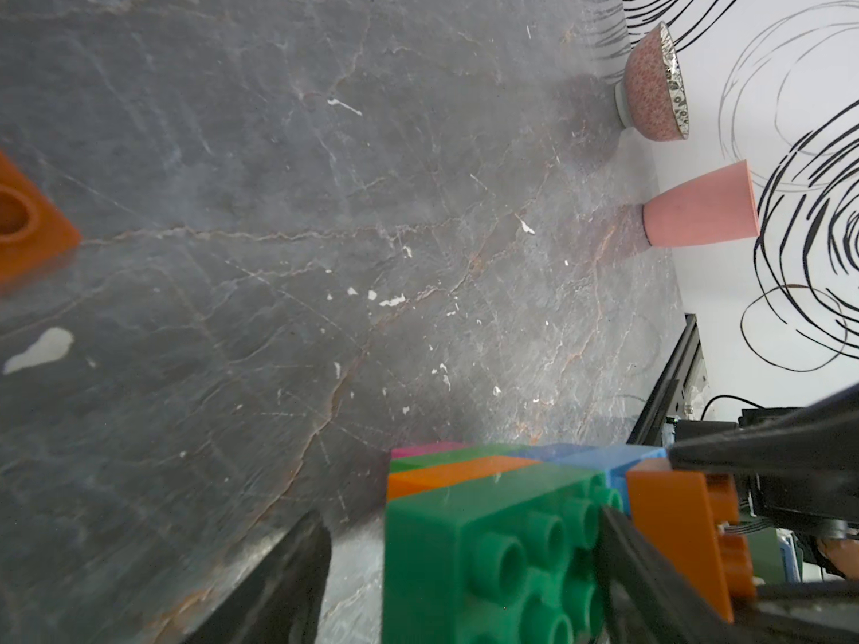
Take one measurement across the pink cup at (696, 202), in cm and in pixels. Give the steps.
Actual span ≈ 6.9 cm
Opposite edges: (693, 179), (704, 244)
Span in pixels = sqrt((704 - 693)^2 + (244 - 179)^2) = 66 px
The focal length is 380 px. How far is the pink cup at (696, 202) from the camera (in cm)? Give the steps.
Depth = focal length * actual span / span in pixels = 380 * 6.9 / 66 = 39.7 cm
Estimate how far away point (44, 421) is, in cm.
8.1
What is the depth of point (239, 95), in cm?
12.1
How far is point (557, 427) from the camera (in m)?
0.245
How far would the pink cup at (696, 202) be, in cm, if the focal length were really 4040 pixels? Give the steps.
Depth = focal length * actual span / span in pixels = 4040 * 6.9 / 66 = 422.4 cm
